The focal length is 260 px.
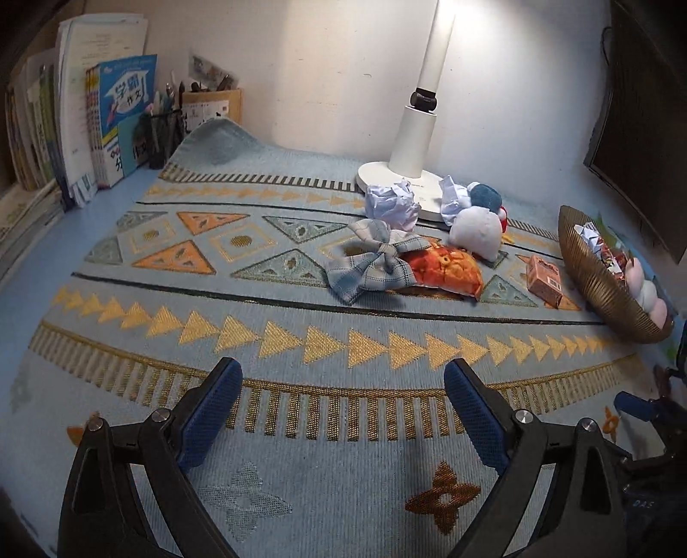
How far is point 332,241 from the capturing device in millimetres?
233

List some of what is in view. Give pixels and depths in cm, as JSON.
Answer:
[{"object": "orange snack bag", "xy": [447, 271], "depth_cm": 19.7}, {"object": "white plush toy", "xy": [477, 228], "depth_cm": 23.1}, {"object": "pen holder", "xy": [165, 129], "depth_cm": 29.0}, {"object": "crumpled paper ball", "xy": [393, 204], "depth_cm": 22.8}, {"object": "pink box", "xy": [544, 280], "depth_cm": 21.6}, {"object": "checked bow", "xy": [369, 266], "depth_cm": 18.2}]

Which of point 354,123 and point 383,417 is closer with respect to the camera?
point 383,417

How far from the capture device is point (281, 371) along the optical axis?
0.140m

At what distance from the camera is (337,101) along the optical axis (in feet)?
1.108

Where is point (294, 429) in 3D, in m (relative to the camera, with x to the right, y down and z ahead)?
(-0.023, 0.072, 0.118)

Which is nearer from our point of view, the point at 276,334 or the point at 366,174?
the point at 276,334

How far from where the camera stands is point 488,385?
0.148 m

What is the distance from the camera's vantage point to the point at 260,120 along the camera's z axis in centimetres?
35.5

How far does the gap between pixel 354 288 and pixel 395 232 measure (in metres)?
0.063

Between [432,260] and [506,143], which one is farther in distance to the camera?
[506,143]

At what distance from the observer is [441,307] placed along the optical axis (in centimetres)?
19.4

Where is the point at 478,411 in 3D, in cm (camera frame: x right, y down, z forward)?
(4.9, 4.4, 7.6)

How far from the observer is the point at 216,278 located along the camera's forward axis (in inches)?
7.15

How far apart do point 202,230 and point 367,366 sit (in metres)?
0.190

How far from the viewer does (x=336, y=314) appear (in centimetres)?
17.5

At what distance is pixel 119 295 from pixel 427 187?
1.191 feet

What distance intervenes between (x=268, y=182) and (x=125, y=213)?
0.188 m
